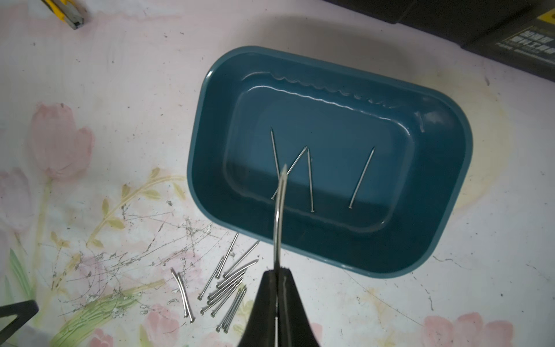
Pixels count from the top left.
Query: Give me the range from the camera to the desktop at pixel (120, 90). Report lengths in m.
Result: 0.268 m
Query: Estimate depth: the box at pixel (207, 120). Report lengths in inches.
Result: 7.9 in
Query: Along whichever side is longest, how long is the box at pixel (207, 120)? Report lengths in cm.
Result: 24.4 cm
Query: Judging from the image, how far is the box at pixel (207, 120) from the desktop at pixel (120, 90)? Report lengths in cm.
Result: 16.8 cm
